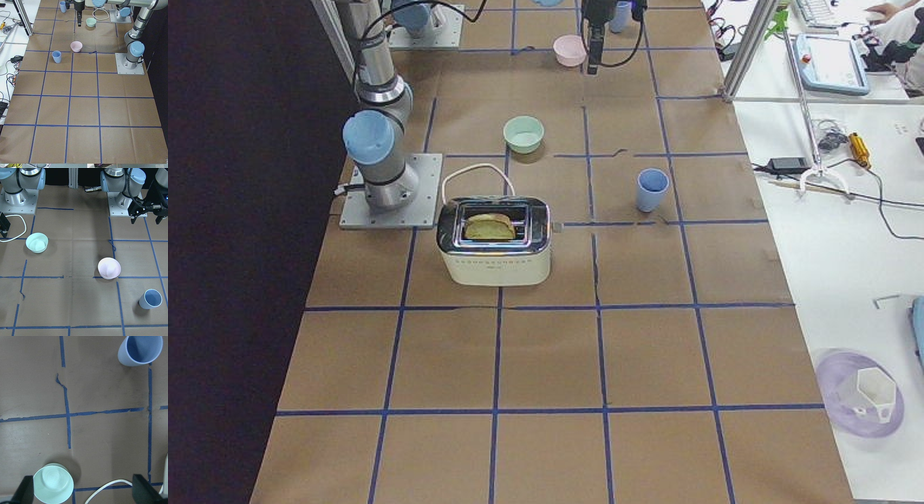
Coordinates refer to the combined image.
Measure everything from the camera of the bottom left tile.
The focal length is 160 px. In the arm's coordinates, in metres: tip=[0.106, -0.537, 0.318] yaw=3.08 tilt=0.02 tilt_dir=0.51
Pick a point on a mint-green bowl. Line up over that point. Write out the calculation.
Mint-green bowl: pixel (53, 482)
Spot straight below the gripper: (76, 428)
Offset right in the image: about -0.073 m
Offset up in the image: about -0.168 m
Image right, in the arm's axes = (cos(yaw), sin(yaw)) = (cos(3.08), sin(3.08)) = (-0.998, 0.062)
Image up, in the arm's axes = (-sin(yaw), cos(yaw)) = (-0.062, -0.998)
Move = offset right * image right + offset up * image up = -0.073 * (-0.998, 0.062) + (-0.168) * (-0.062, -0.998) = (0.083, 0.163) m
New position = tip + move = (0.106, -0.537) + (0.083, 0.163) = (0.189, -0.374) m
Distance to move = sqrt(0.083^2 + 0.163^2) = 0.183 m
Lined up already (within 0.02 m)? 0.183 >= 0.02, so no
